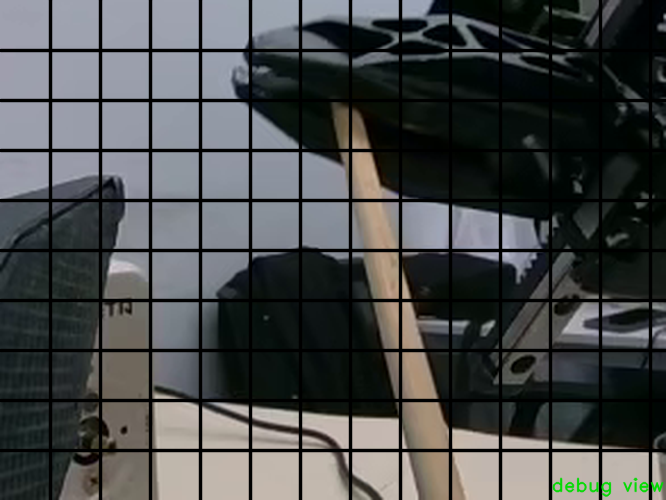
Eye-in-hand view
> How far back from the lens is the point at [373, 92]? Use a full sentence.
From the lens, the point at [373, 92] is about 16.2 centimetres away.
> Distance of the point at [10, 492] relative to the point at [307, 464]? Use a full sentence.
Between the point at [307, 464] and the point at [10, 492], the distance is 63.0 centimetres.
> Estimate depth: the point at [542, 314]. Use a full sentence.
The point at [542, 314] has a depth from the camera of 20.9 centimetres.
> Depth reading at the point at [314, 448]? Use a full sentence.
The point at [314, 448] sits 72.1 centimetres from the camera.
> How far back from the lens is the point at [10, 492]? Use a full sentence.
The point at [10, 492] has a depth from the camera of 7.3 centimetres.
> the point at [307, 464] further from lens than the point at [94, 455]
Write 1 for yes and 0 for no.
1
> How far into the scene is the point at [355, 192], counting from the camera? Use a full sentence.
As far as I can tell, the point at [355, 192] is 14.3 centimetres from the camera.
